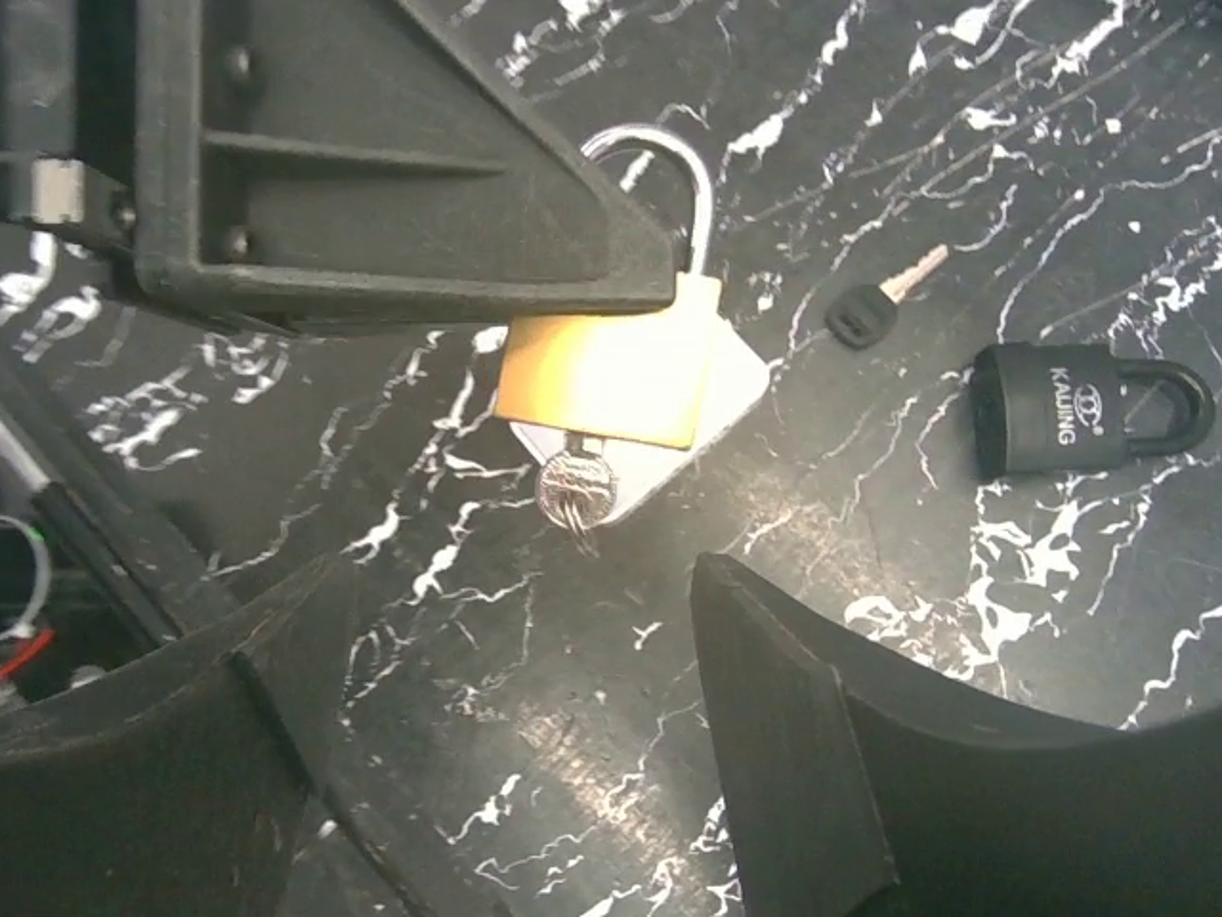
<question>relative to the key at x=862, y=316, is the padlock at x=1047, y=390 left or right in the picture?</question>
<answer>right</answer>
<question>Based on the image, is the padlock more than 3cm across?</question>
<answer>yep</answer>
